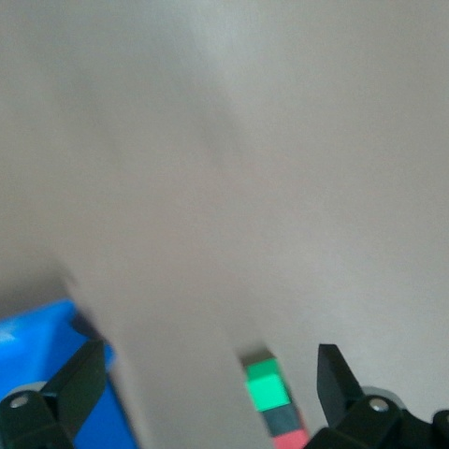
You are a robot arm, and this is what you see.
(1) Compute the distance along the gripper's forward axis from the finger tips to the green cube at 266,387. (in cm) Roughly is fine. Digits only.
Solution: 19
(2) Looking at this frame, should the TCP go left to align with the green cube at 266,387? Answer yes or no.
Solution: No
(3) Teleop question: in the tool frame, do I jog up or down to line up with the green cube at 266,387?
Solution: down
